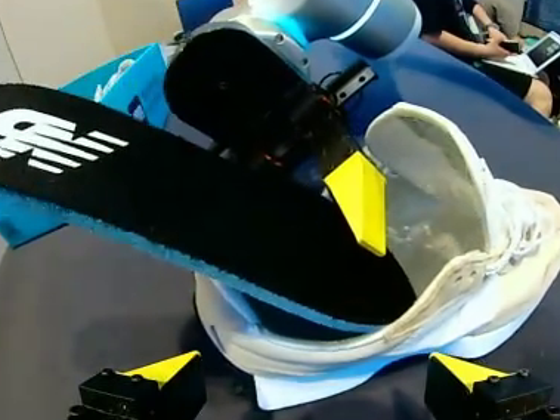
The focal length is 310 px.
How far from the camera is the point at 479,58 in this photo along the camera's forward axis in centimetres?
98.6

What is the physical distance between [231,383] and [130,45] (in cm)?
272.6

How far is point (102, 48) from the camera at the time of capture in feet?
6.767

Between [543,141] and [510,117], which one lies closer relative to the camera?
[543,141]

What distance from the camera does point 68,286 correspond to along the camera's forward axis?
304 mm

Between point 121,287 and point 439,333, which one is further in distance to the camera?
point 121,287

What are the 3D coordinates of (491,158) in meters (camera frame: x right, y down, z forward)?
(0.256, -0.070, 0.318)

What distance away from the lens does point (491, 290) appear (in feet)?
0.491

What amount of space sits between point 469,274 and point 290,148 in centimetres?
11.6

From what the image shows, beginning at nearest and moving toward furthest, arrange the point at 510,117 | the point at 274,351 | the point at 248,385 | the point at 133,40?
the point at 274,351
the point at 248,385
the point at 510,117
the point at 133,40

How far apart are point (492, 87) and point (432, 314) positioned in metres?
0.552

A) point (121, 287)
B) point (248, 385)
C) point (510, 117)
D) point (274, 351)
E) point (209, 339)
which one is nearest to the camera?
point (274, 351)

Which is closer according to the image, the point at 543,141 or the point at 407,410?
the point at 407,410

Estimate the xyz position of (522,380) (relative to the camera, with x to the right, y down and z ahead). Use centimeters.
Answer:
(6.2, 4.3, 5.3)

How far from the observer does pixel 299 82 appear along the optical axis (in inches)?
6.86

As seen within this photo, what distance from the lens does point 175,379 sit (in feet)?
0.261

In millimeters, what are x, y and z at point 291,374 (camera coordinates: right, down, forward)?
(5, 87, 150)

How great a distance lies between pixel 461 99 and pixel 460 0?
1.095m

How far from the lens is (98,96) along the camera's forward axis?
1.523ft

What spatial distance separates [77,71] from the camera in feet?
6.478

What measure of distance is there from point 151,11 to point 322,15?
7.947ft

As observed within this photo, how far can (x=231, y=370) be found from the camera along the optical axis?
0.683 feet

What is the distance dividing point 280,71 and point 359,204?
0.312ft
